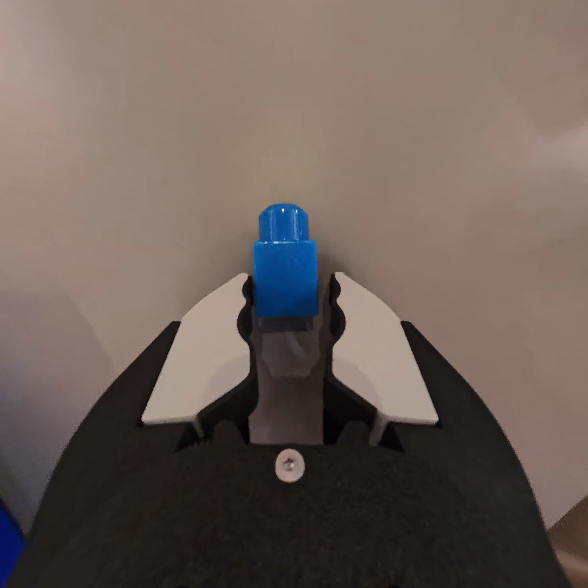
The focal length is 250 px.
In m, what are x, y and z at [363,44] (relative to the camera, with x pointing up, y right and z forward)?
(0.150, 0.042, 0.149)

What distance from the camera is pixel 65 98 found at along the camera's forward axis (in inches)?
5.63

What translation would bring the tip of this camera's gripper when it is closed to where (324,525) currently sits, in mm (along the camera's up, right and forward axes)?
(-49, 6, -102)

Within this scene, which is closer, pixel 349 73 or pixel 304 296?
pixel 304 296

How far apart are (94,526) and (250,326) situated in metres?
0.073

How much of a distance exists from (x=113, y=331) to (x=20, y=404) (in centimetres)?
7.0

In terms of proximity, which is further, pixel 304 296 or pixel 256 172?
pixel 256 172

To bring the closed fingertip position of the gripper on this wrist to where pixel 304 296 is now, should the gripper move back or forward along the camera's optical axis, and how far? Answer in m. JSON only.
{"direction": "back", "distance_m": 0.020}

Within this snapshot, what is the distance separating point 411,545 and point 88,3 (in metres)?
0.268

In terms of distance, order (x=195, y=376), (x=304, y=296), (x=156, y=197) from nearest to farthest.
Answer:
(x=195, y=376) → (x=304, y=296) → (x=156, y=197)

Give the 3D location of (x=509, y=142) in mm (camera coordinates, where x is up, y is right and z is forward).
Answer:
(95, 135, 155)

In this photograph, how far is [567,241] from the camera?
0.159 meters

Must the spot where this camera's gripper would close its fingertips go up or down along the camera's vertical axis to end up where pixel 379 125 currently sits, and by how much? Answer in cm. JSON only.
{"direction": "up", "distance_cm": 9.4}

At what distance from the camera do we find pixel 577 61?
0.506 ft

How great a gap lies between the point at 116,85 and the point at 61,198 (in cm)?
7.4

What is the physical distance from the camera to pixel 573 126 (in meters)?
0.156

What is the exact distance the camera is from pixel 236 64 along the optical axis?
5.76 inches

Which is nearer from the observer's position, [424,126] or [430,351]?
[430,351]

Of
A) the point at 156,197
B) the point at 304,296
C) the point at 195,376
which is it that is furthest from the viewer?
the point at 156,197

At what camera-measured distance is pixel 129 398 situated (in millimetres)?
66

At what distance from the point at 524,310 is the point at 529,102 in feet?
0.430

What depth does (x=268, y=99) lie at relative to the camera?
14.8 centimetres

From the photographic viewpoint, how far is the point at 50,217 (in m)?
0.146

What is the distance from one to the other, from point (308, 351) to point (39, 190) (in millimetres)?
186

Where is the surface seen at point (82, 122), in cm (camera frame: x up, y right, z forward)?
(10.0, -12.3, 14.4)

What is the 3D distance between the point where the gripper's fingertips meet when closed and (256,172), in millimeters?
68

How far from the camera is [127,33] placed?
0.143 m
